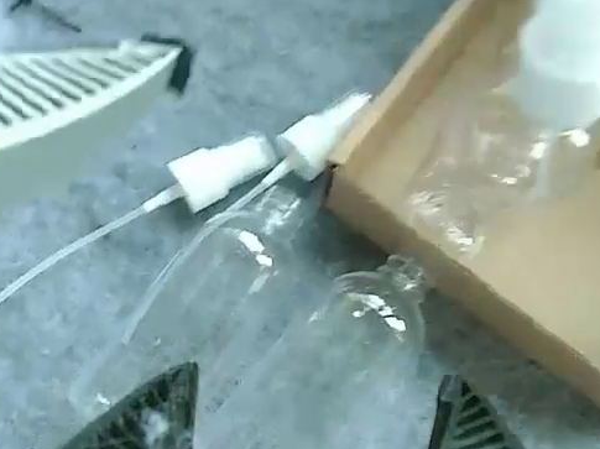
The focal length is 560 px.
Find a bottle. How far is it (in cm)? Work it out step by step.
Position in the image: (296, 411)
Edges: (276, 344), (367, 422)
Span in the image = √((367 - 276)² + (422 - 344)²) = 120 px
True span ≈ 4.6 cm
Depth = focal length · true span / span in the image = 560 · 4.6 / 120 = 21.5 cm
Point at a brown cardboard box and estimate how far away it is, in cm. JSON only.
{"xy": [549, 281], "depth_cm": 22.4}
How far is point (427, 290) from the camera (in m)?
0.218
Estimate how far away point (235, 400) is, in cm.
21.8
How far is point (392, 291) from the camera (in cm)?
20.6
